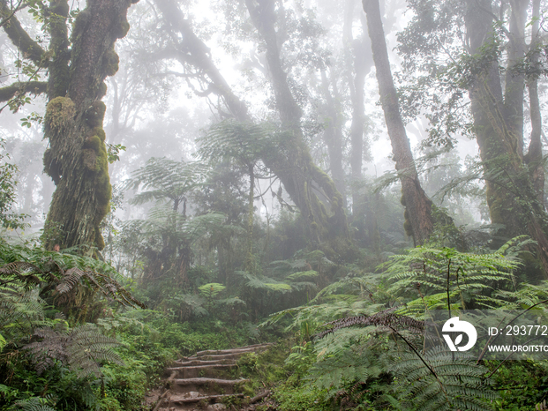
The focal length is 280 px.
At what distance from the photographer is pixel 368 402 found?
1.97m

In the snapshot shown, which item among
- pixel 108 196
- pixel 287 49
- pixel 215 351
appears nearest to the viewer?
pixel 215 351

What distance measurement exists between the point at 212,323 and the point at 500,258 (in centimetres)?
579

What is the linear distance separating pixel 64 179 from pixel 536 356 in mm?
6764

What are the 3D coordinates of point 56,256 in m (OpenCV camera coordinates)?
(-1.83, 0.43, 2.47)

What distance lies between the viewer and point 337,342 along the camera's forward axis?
186 centimetres

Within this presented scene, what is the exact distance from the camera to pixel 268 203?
53298 mm

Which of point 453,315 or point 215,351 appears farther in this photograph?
point 215,351

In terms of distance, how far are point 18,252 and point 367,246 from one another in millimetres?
12442

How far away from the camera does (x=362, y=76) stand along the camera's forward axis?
2065 cm

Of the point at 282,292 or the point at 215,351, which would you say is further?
the point at 282,292

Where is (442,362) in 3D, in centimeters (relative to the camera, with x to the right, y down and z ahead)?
(84, 78, 138)

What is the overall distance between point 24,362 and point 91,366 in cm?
63

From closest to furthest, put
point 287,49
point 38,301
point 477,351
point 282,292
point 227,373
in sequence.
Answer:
point 477,351 < point 38,301 < point 227,373 < point 282,292 < point 287,49

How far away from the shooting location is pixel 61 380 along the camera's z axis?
2.35 meters

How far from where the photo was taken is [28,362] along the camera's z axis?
2.40m

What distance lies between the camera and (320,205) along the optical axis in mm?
12830

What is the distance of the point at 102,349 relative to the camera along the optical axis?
2424 mm

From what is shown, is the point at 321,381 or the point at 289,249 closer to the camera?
the point at 321,381

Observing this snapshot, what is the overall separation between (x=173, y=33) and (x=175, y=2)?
5.29ft

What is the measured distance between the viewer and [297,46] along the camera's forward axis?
51.4 feet

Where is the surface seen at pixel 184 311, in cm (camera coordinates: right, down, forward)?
(-191, 230, 623)

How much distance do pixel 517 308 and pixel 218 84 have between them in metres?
16.3
